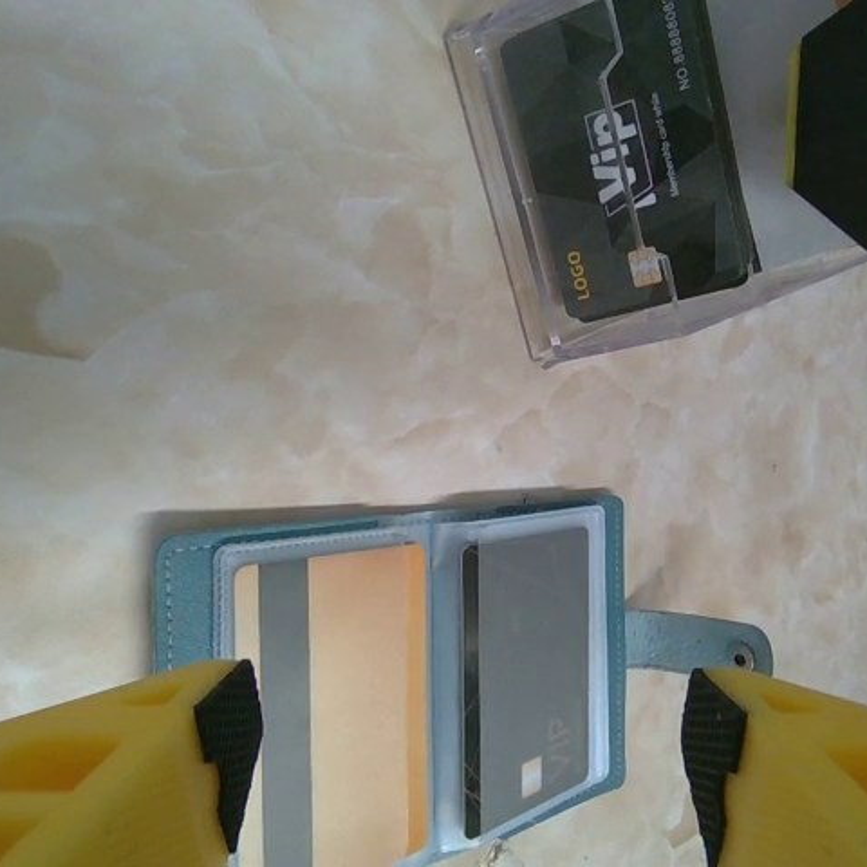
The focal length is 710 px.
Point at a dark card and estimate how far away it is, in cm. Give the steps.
Pixel: (524, 586)
Endpoints: (525, 539), (528, 810)
Size in the image = √((528 - 525)² + (810 - 539)²) = 271 px
Actual size ≈ 8.4 cm
Depth = focal length · actual size / size in the image = 710 · 8.4 / 271 = 22.0 cm
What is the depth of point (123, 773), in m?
0.062
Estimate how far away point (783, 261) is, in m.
0.213
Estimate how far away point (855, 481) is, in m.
0.378
